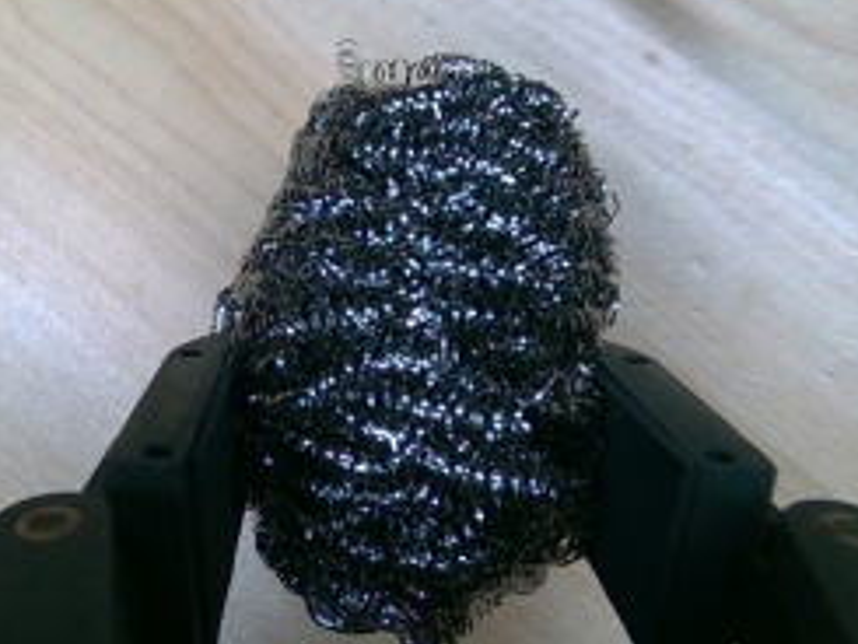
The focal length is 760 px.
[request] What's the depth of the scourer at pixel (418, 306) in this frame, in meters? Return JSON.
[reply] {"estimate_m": 0.072}
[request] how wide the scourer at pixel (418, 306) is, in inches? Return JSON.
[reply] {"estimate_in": 1.5}
